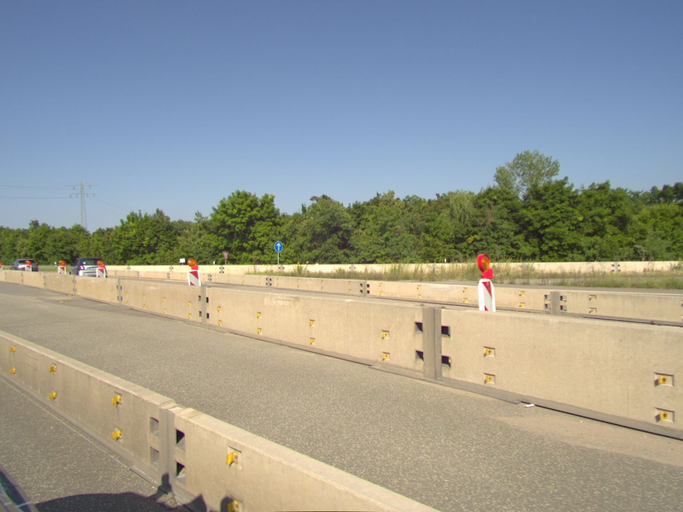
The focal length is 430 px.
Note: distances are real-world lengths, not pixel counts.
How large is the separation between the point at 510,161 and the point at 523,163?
1.30 metres

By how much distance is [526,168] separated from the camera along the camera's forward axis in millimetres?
44758

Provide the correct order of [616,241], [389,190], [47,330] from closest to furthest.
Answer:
[47,330]
[616,241]
[389,190]

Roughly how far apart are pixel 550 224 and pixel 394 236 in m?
14.7

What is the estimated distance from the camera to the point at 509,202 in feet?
139

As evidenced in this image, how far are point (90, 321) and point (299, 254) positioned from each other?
35.7 metres

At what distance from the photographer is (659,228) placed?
41908mm

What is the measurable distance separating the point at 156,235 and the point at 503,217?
4478 centimetres

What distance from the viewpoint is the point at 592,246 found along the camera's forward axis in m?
39.8

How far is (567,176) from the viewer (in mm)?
40191

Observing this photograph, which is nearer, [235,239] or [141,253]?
[235,239]

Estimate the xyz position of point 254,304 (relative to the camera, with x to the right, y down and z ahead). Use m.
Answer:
(-1.61, 0.86, 7.82)

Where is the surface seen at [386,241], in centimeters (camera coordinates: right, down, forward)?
(435, -137, 4133)

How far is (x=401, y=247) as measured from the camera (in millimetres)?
40837

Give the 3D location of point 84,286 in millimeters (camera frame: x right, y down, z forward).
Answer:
(-10247, 1189, 16610)

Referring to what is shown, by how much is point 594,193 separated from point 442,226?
14.3 meters

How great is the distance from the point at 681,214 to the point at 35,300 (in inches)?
2273

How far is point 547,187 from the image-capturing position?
41199mm

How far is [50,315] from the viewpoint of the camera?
469 inches

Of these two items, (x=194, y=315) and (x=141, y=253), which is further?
(x=141, y=253)

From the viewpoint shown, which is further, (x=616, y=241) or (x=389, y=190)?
(x=389, y=190)

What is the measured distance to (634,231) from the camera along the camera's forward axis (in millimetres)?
41662

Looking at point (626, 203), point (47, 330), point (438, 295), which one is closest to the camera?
point (47, 330)
